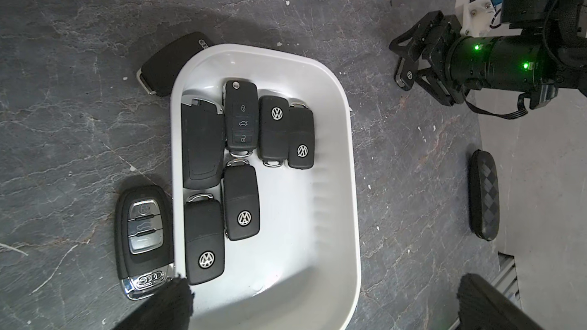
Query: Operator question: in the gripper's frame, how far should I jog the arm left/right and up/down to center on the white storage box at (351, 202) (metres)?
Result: 0.028 right and 0.094 down
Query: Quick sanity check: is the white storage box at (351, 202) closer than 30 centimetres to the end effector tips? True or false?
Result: true
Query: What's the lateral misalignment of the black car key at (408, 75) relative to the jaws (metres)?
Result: 0.135 right
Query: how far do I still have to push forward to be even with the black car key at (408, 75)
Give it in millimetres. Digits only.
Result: 377
